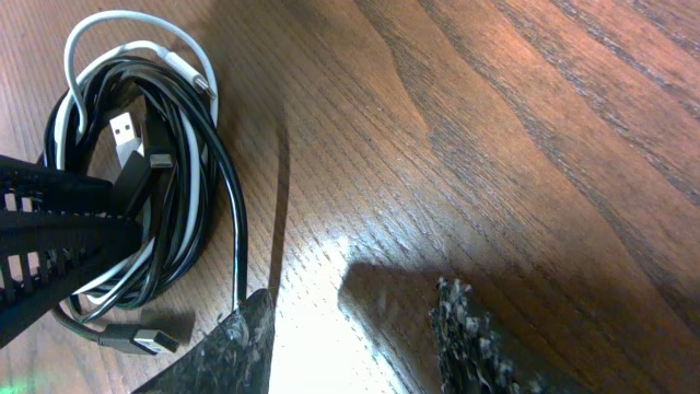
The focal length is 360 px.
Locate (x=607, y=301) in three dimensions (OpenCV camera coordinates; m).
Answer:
(0.060, 0.024, 0.081)

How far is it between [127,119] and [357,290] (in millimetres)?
136

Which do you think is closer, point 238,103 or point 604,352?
point 604,352

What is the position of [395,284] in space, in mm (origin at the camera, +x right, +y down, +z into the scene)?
(14, 26, 104)

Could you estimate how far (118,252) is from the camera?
0.458 feet

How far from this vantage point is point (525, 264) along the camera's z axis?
0.090 m

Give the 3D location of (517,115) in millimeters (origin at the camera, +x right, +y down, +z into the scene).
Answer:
(45, -21, 93)

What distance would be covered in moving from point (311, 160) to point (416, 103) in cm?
3.9

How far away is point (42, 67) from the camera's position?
0.219 meters

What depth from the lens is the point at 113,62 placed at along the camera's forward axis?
0.158 meters

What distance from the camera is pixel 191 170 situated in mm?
133

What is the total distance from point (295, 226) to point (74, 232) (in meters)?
0.079

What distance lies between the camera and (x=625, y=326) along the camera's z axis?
7.9cm

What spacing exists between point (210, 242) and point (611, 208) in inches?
5.11

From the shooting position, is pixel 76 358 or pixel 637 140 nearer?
pixel 637 140

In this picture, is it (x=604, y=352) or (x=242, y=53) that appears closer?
(x=604, y=352)

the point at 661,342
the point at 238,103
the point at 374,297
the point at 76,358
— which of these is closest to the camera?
the point at 661,342

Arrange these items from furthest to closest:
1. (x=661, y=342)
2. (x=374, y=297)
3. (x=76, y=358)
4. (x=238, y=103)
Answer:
(x=76, y=358), (x=238, y=103), (x=374, y=297), (x=661, y=342)

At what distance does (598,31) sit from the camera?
8.7cm

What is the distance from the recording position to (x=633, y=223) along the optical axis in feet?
0.264

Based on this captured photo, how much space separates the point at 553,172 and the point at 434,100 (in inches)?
1.48

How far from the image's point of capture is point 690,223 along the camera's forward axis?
0.076m

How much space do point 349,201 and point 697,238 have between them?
8.4cm
